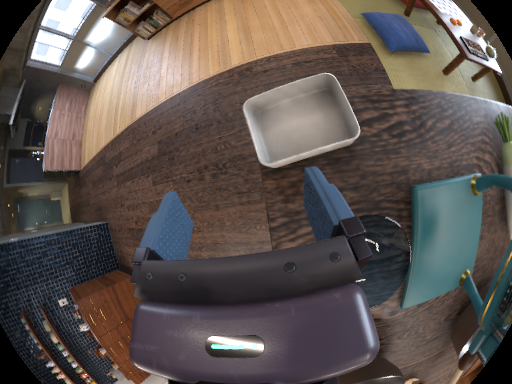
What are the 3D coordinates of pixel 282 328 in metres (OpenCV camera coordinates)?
(0.008, 0.042, 0.041)

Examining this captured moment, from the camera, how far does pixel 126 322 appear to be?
3.824 feet

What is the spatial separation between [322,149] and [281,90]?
8.5 cm

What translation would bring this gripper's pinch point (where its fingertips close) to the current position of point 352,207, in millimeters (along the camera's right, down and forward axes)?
(128, 14, 57)

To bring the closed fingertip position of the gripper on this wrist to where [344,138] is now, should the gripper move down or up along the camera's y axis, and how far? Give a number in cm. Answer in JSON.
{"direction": "up", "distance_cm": 7.0}

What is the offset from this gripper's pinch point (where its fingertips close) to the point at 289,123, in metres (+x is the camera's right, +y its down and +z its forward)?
(0.053, -0.091, 0.073)

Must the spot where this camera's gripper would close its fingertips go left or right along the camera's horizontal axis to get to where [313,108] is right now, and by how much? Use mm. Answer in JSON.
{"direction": "right", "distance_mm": 83}

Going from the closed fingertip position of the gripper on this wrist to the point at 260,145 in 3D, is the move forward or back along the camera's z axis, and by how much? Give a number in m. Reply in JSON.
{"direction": "forward", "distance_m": 0.074}

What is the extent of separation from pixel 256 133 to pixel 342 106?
111 millimetres

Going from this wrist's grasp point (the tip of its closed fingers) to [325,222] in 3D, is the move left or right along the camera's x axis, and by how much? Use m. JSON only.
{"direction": "right", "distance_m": 0.048}

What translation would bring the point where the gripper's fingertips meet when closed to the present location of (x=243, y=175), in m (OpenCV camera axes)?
(-0.064, -0.103, 0.893)

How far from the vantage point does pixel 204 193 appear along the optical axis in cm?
112.0

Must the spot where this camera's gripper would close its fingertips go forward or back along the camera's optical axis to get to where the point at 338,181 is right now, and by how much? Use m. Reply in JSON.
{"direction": "forward", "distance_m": 0.061}

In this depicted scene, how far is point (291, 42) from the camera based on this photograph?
860 millimetres

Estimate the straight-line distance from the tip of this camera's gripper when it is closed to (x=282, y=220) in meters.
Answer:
0.101

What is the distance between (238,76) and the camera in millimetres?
995

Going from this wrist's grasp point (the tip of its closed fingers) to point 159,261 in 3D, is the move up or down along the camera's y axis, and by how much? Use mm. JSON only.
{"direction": "down", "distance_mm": 27}

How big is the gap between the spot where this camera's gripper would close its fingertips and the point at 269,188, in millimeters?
93

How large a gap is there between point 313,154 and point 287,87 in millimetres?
84

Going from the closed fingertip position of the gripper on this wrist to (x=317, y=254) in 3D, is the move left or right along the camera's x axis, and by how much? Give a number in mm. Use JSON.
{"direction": "right", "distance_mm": 34}
